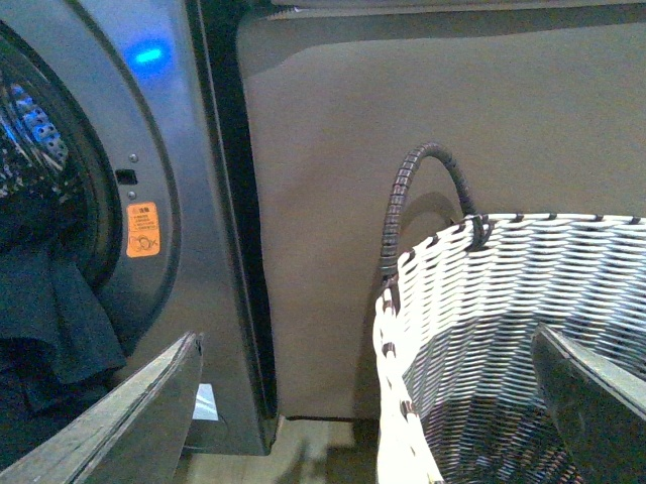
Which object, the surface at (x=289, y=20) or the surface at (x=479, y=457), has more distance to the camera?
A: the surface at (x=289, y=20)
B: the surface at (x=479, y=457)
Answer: B
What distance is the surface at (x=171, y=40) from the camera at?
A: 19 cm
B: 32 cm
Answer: B
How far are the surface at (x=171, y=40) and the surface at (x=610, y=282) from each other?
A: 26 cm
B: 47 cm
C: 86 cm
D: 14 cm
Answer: B
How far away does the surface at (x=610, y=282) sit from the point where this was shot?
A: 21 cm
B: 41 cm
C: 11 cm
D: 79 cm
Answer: B
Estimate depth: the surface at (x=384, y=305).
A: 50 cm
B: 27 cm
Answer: B
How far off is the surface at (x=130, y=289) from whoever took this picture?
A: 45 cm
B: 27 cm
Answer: A
